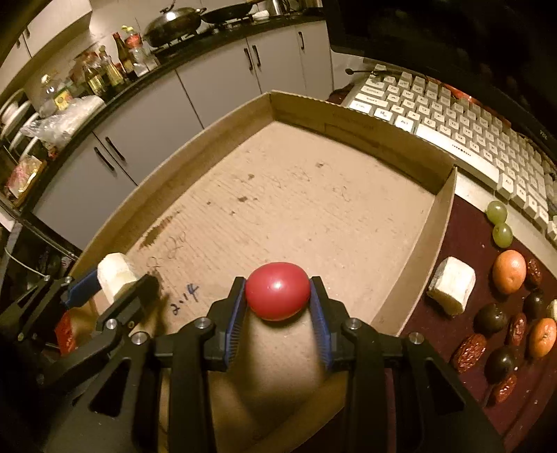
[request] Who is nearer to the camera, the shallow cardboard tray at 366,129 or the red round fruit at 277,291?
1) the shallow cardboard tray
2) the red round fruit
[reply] 2
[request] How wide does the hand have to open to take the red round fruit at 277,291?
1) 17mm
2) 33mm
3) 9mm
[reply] 2
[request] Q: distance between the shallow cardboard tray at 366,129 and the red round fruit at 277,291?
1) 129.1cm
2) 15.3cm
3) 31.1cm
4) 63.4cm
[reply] 2
